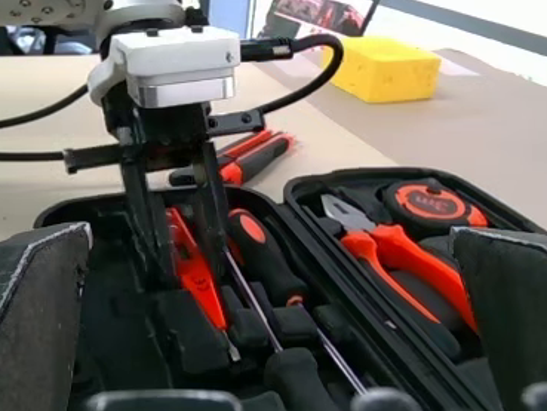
Operator: Is the separation between the spot at pixel (510, 244) and the camera under 69 mm?
Robot: no
Operator: Give me the range from the camera to the spot at pixel (168, 313). Give it in millimeters.
Robot: 257 mm
Operator: Along the viewing direction, how far away is the spot at pixel (343, 138)? Give it in millimeters.
Robot: 540 mm
Operator: Tell me if the spot at pixel (151, 66) is nearer to the camera than 400 mm.
Robot: yes
Operator: From the spot at pixel (168, 313), how far is the spot at pixel (510, 244)? Give it in millimeters.
Robot: 194 mm
